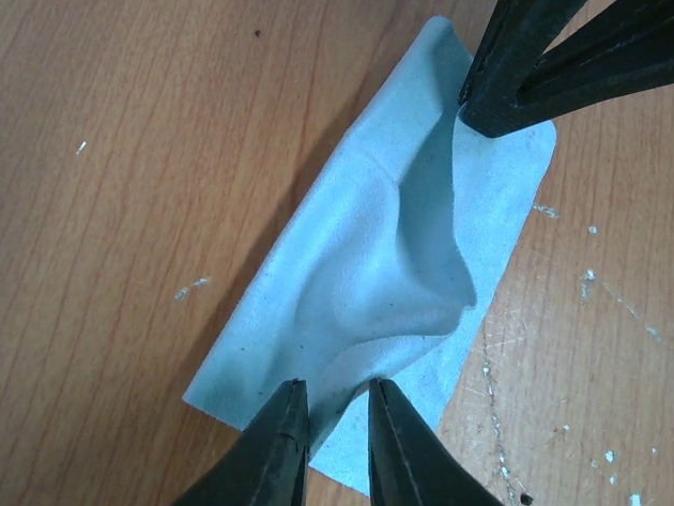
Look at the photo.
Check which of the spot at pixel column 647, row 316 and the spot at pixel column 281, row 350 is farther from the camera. The spot at pixel column 647, row 316
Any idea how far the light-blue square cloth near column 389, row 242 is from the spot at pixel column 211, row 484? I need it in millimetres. 85 mm
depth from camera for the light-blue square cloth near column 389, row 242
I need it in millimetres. 125 mm
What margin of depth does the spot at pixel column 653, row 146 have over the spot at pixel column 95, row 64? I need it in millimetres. 37 mm
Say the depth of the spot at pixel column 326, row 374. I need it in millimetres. 111 mm
